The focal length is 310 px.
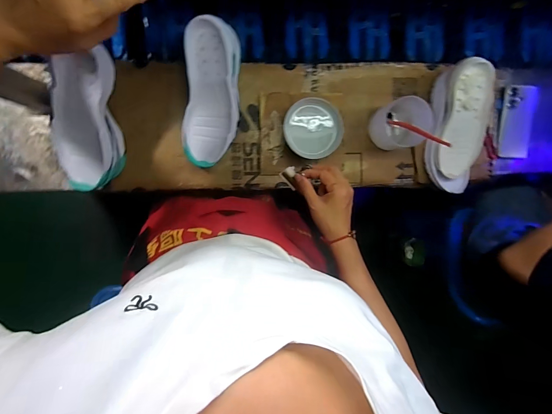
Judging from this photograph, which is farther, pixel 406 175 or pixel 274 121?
pixel 406 175

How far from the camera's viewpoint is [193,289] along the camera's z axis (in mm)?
232

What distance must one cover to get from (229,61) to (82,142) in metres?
0.277

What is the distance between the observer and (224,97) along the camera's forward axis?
529 millimetres

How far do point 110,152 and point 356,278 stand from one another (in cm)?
45.5

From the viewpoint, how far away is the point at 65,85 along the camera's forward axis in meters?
0.480

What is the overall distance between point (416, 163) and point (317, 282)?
51.6cm

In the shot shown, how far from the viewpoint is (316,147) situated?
1.967ft

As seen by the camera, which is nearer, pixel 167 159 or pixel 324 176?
pixel 324 176

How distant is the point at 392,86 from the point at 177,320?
66.0 centimetres

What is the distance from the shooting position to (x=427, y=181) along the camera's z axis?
0.692 meters

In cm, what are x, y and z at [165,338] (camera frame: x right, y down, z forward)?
(-7.0, 8.4, 19.8)

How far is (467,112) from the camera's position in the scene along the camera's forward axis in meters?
0.653

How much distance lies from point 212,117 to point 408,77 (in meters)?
0.435

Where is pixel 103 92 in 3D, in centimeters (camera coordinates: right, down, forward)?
(-26.6, -17.6, 48.3)

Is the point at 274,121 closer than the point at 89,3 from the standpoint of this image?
No

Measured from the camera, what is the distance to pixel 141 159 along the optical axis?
2.043 feet

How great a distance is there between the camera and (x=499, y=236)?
34.31 inches

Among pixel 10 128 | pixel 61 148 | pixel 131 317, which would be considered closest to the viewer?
pixel 131 317

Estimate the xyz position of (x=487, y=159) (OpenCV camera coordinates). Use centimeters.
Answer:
(48.5, -10.8, 71.6)

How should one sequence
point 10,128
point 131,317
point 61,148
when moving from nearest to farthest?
point 131,317
point 61,148
point 10,128

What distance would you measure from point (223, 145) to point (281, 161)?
13.2 cm

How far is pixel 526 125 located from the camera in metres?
0.715
